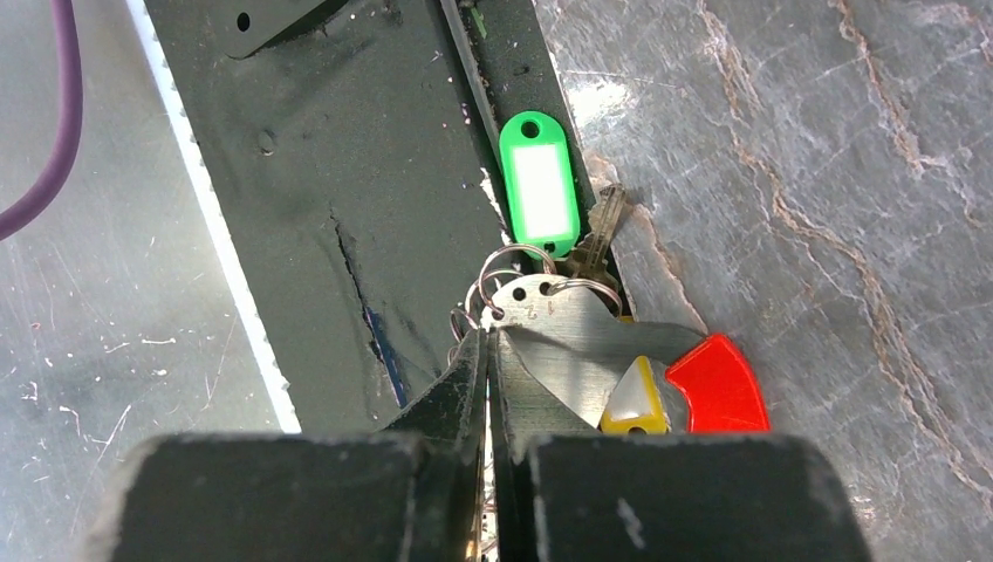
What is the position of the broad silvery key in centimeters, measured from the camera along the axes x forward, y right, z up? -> 14.6, 2.3, -1.8
